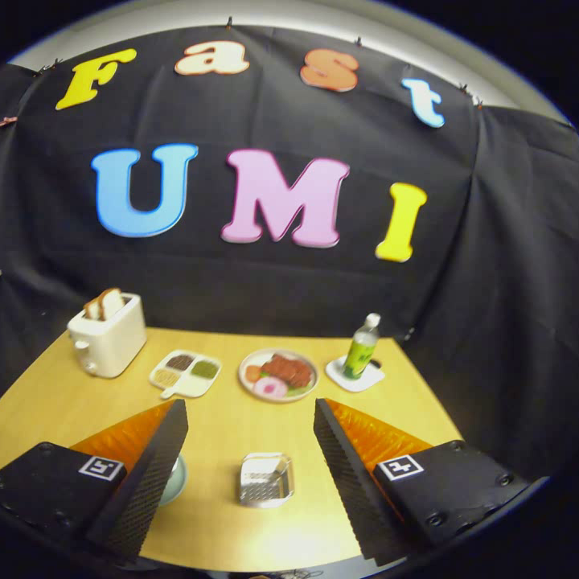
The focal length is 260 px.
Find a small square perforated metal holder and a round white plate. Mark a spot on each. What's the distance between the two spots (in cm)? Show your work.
Small square perforated metal holder: at (266, 471), depth ≈ 35.1 cm
Round white plate: at (262, 355), depth ≈ 71.6 cm
Difference across the image ≈ 15.3 cm
Depth difference = 71.6 - 35.1 = 36.5 cm
Straight-line distance = √(difference across the image² + depth difference²) = √(15.3² + 36.5²) = 39.6 cm
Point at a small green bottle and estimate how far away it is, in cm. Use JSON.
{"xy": [366, 336], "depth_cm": 57.3}
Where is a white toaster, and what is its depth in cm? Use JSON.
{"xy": [108, 340], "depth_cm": 54.4}
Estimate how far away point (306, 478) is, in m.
0.357
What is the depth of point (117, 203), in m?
0.622
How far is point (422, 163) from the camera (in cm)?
62.9
